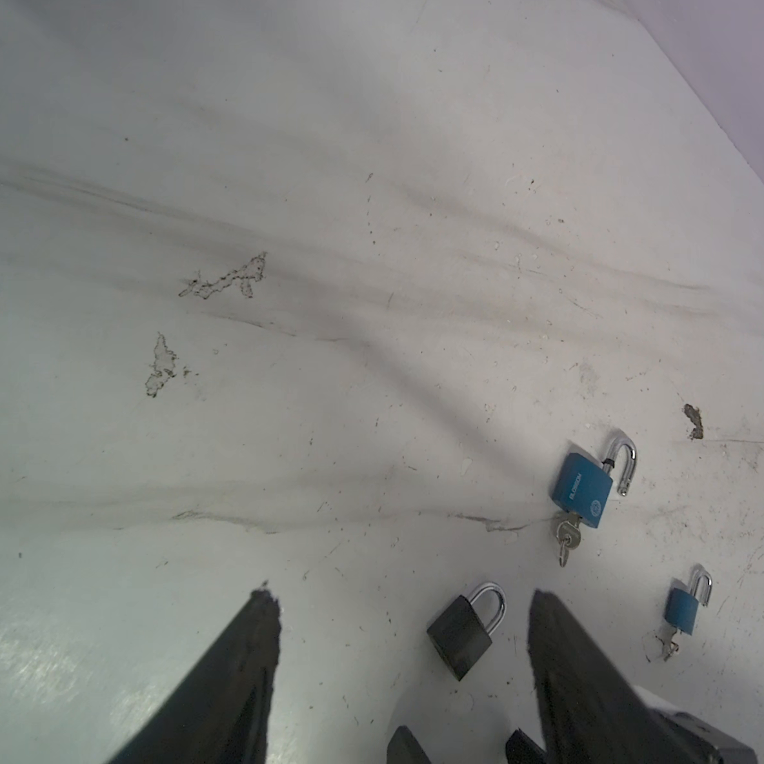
- In a y-up frame laid over the photo, is the y component of the offset vector from the blue padlock at (x=583, y=488) toward the small black padlock at (x=457, y=633) positive or negative? Answer in JSON.
- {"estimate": "negative"}
- If a laser pointer held at the small black padlock at (x=457, y=633) put its dot on the blue padlock at (x=583, y=488), in which direction across the image was it shining, right or left? Answer in JSON.
- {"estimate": "right"}
- Would the claim 'the small black padlock at (x=457, y=633) sits to the left of the blue padlock at (x=583, y=488) from the camera's view' be accurate? Answer in JSON.
- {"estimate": "yes"}
- With image rows numbered from the top starting at zero, is the row number of the blue padlock at (x=583, y=488) smaller than that of the small black padlock at (x=457, y=633)? Answer in JSON.
- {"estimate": "yes"}
